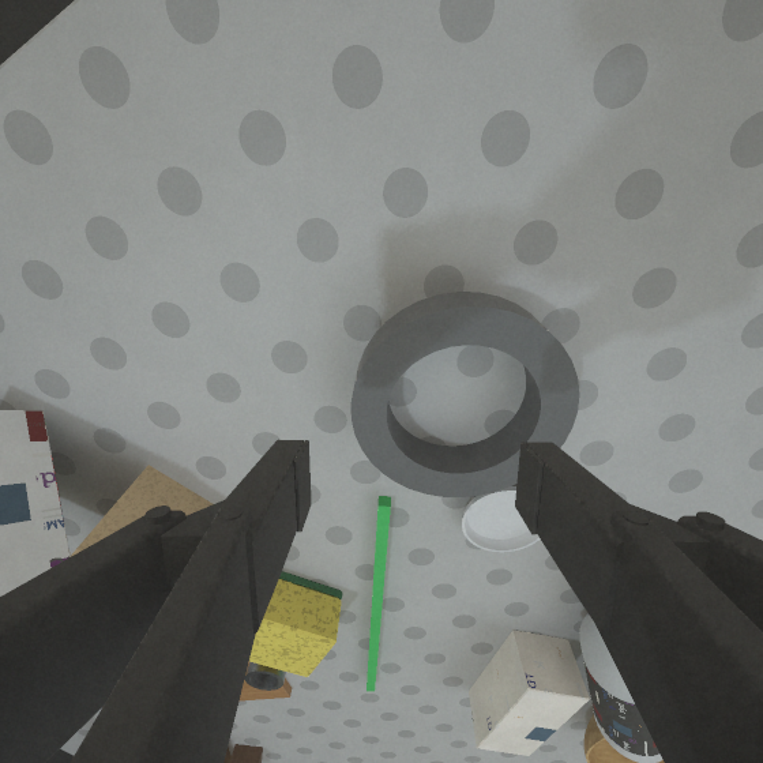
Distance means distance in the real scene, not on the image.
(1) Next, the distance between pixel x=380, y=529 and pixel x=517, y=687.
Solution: Approximately 7.0 in
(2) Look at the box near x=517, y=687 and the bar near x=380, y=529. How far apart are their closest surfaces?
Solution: Approximately 3.6 in
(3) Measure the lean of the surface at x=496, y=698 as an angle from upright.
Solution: Approximately 0 deg
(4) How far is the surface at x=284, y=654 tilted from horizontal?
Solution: Approximately 0 deg
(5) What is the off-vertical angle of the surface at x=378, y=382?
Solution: Approximately 90 deg
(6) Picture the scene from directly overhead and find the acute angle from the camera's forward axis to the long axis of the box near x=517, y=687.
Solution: Approximately 9 deg
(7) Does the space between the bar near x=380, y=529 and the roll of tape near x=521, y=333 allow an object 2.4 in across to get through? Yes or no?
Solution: No
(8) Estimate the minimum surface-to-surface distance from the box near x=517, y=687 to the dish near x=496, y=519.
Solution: Approximately 4.3 in
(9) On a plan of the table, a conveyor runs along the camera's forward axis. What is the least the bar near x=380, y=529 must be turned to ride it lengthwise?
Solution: Approximately 1 deg
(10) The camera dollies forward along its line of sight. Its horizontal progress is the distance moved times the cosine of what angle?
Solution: Approximately 61 deg
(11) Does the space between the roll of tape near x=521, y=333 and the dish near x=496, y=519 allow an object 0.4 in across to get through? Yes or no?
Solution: Yes
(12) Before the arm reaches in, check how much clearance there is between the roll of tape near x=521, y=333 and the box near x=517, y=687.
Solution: Approximately 7.2 in
